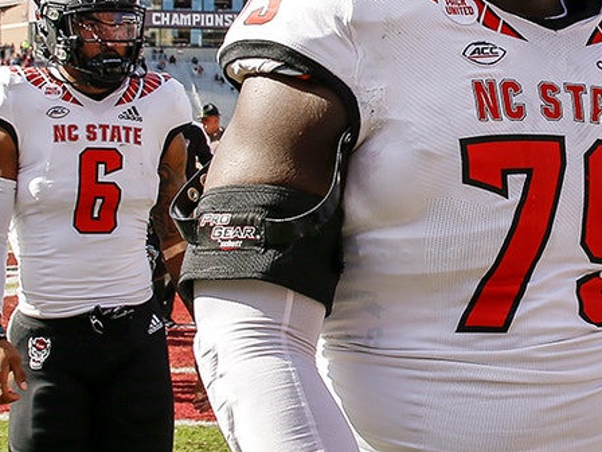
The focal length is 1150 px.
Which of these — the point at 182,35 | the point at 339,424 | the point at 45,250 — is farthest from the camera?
the point at 182,35

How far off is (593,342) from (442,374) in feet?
0.91

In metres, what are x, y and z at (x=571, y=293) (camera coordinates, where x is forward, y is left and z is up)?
(1.88, -0.45, -0.12)

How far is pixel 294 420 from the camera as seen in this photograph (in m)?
1.61

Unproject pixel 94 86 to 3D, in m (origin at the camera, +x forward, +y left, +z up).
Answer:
(4.39, 0.75, 0.52)

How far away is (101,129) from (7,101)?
33 centimetres

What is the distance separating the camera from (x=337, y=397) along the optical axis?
196 cm

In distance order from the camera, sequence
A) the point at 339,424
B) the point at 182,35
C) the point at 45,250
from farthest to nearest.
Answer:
the point at 182,35 → the point at 45,250 → the point at 339,424

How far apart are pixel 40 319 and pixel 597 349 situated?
2.62m

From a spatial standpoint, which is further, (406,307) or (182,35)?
(182,35)

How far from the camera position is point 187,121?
4612 millimetres

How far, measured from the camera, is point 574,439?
6.16 feet

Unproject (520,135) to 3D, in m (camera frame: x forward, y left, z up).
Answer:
(1.83, -0.35, 0.15)

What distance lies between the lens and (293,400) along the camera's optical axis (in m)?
1.62

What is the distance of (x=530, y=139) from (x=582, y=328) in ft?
1.10

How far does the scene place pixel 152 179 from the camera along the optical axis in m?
4.43

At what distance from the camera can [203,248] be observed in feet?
5.61

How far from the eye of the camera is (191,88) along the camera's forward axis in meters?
59.8

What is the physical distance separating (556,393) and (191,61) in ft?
204

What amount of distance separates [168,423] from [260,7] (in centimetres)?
247

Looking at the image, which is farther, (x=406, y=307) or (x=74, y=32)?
(x=74, y=32)

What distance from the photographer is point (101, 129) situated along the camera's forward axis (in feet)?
14.1

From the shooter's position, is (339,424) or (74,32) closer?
(339,424)
